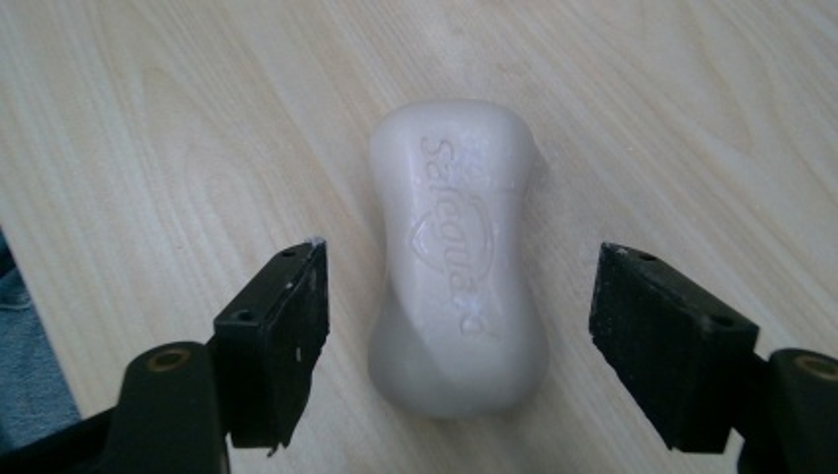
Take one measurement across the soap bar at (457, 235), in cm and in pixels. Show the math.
Real span ≈ 9.0 cm
Edge pixels: (457, 101), (457, 417)
Span in the image = 417 − 101 = 316 px
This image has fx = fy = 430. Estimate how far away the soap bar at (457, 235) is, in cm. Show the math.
Distance = focal length × real span ÷ span in the image = 430 × 9.0 ÷ 316 = 12.2 cm
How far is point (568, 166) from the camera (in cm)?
15.3
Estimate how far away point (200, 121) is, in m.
0.158
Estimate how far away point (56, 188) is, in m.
0.154
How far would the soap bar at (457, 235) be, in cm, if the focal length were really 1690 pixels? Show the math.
Distance = focal length × real span ÷ span in the image = 1690 × 9.0 ÷ 316 = 48.1 cm
